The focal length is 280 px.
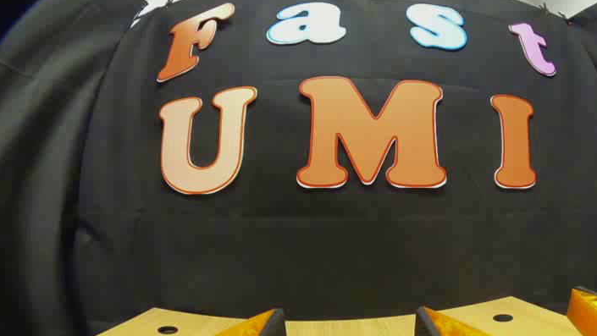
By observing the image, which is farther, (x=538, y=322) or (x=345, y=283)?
(x=345, y=283)

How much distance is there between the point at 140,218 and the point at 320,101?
750 mm

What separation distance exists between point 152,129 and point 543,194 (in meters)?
1.39

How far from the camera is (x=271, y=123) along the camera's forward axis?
0.82 m

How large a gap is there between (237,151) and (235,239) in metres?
0.29

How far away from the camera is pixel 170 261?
78.9 cm

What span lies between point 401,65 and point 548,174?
66.5 cm

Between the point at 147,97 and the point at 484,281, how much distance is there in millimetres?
1402

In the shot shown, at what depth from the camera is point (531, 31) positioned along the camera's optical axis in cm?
73.0

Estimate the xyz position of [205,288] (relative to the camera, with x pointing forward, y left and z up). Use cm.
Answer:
(75.7, 31.8, -41.7)

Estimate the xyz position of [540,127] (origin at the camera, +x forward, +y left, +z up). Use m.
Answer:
(0.668, -0.832, 0.210)

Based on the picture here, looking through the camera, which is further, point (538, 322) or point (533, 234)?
point (533, 234)

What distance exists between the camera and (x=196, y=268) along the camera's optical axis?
77.4 centimetres

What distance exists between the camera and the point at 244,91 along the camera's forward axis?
844 mm

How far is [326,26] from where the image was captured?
0.85 meters

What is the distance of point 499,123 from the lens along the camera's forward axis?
70.3cm

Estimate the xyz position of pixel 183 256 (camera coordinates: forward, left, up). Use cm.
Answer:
(78.6, 38.8, -30.4)

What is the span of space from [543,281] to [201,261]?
46.23 inches

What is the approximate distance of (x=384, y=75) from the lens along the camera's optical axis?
2.592 feet

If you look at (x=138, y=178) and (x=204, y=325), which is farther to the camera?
(x=138, y=178)

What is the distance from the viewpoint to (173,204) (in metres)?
0.82
